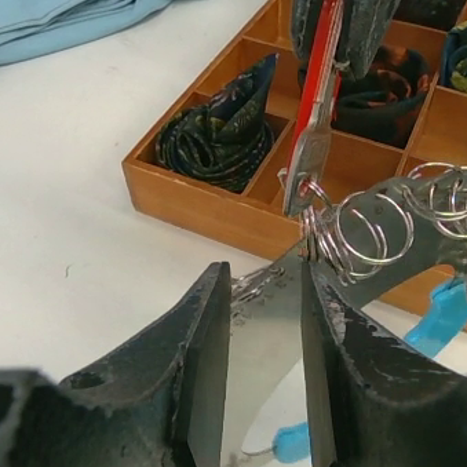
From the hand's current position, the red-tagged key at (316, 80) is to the right.
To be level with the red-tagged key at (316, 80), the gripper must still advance 10 millimeters.
